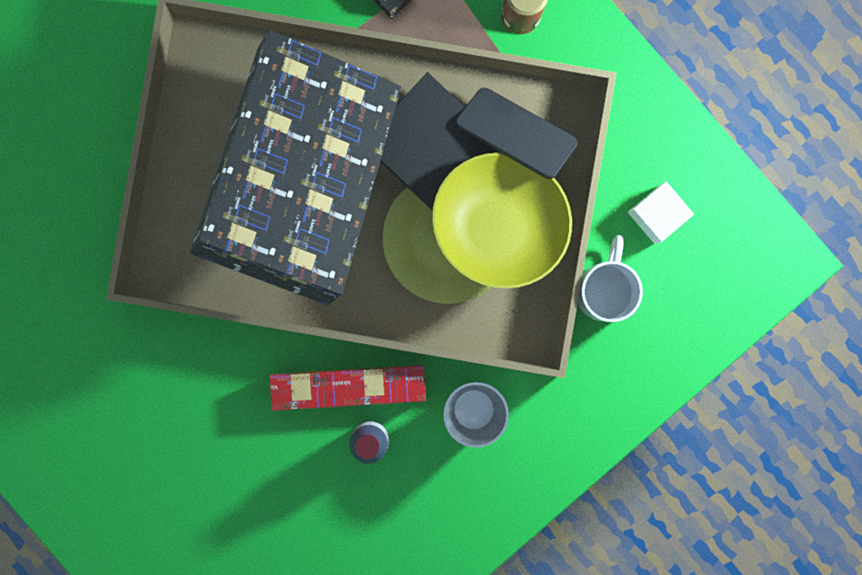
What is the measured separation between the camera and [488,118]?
6.082ft

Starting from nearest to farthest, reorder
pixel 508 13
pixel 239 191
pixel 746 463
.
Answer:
pixel 239 191 → pixel 508 13 → pixel 746 463

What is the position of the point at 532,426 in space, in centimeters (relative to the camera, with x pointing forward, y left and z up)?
(190.8, -13.7, -18.6)

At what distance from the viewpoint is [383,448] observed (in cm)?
182.6

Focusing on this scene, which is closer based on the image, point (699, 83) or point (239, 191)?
point (239, 191)

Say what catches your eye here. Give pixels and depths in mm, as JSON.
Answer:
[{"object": "phone", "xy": [516, 133], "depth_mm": 1845}, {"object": "bottle", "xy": [369, 442], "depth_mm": 1801}]

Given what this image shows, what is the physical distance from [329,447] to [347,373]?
0.113 meters

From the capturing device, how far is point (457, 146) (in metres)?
1.861

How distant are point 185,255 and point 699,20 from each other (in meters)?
1.184

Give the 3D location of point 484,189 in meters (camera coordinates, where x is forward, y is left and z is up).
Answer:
(1.861, -0.070, 0.129)

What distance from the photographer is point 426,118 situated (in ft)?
6.090

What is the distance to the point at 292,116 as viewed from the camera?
175.8cm

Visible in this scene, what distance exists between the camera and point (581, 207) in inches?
75.19

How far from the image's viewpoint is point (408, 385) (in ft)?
6.127

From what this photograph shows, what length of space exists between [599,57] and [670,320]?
366 mm

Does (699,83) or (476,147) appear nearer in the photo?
(476,147)

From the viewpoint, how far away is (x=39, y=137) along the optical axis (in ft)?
6.280

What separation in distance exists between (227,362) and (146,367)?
0.109 metres
